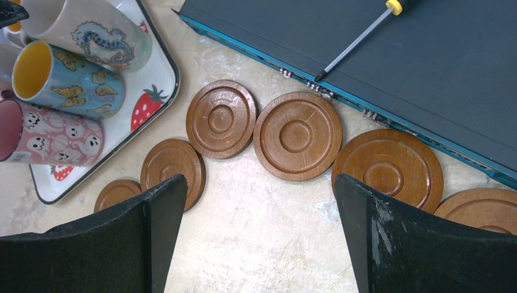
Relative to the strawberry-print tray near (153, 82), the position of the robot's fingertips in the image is lower.
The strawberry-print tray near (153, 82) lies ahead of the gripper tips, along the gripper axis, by 0.266 m.
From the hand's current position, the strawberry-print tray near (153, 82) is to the left.
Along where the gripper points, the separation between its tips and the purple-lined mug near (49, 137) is 0.161 m.
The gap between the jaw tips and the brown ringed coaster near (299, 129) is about 0.185 m.
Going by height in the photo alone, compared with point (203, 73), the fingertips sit lower.
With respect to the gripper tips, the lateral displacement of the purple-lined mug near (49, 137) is 0.297 m left.
